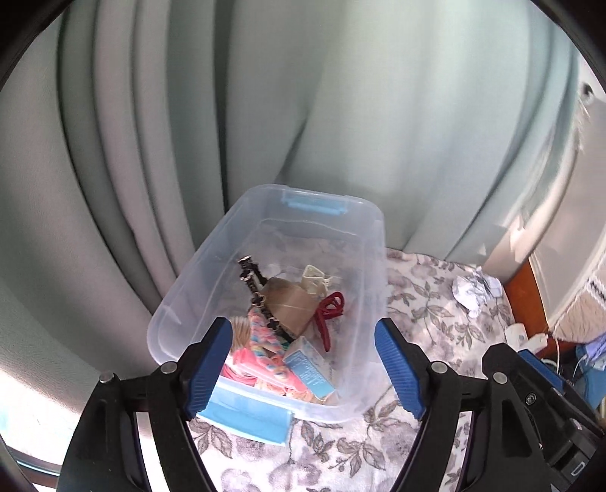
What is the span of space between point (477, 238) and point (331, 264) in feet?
1.103

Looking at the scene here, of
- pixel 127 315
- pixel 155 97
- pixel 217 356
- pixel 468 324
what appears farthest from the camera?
pixel 468 324

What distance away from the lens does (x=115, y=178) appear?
0.163 meters

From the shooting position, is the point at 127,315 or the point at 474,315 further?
the point at 474,315

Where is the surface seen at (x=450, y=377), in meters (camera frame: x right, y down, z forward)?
(0.054, 0.042, 0.063)

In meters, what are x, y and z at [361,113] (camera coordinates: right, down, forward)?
(0.086, -0.208, 0.274)

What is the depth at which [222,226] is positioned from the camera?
32.0 centimetres

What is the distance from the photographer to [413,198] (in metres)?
0.370

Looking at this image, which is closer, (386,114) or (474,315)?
(386,114)

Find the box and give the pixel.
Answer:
(373,235)

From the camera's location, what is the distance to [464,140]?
250 millimetres

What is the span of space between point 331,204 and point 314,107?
15.0cm

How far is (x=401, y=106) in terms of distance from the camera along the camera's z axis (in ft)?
0.861

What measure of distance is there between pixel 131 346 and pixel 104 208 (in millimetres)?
174

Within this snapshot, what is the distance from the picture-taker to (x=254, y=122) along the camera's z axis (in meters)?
0.324

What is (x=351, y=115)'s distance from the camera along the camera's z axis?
0.280 m

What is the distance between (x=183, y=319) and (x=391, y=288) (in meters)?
0.364

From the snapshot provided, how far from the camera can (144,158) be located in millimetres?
186
